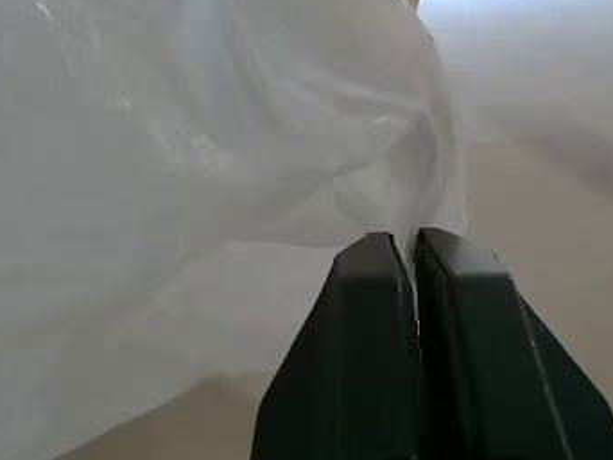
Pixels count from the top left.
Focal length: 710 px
Prompt: From where this photo was taken, how far away is the spot at pixel [346, 260] (mm)?
Response: Approx. 81 millimeters.

Prompt: Range to the spot at pixel [307, 349] (mm)?
Response: Approx. 71 millimeters.

Prompt: distance from camera to the spot at pixel [379, 333] (mm)?
Response: Approx. 70 millimeters.

Prompt: the depth at the spot at pixel [533, 339] (mm)?
Response: Approx. 70 millimeters.

